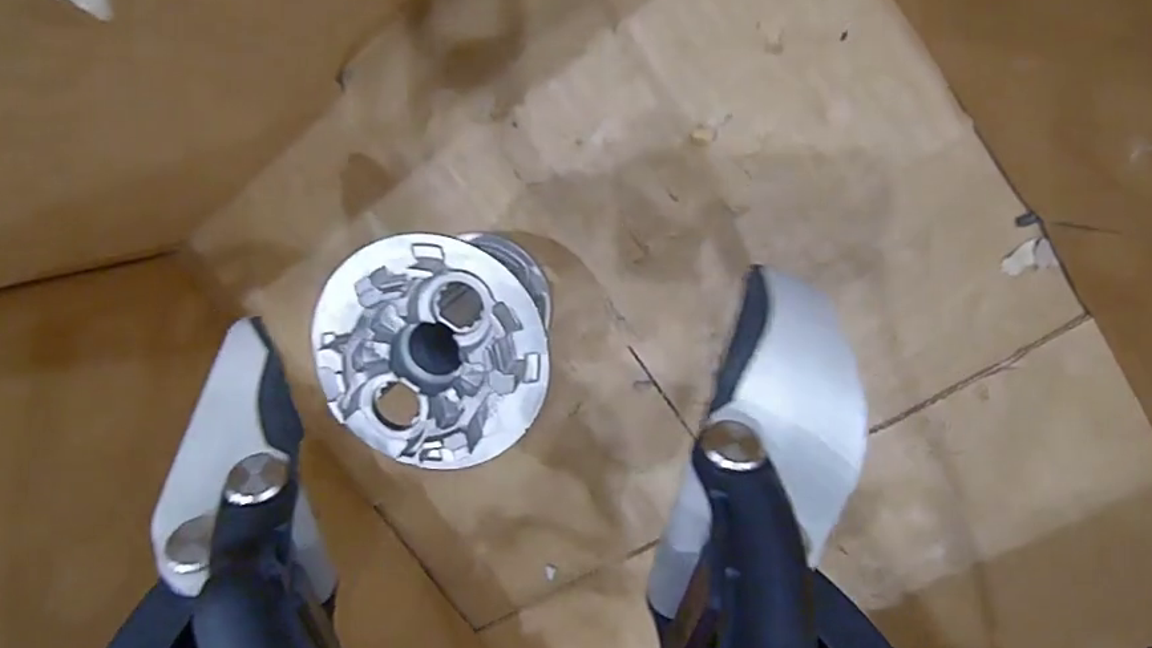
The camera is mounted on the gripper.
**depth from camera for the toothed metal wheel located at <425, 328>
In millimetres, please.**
Its depth is about 153 millimetres.

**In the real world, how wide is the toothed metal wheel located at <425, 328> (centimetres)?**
That'd be about 5.7 centimetres.

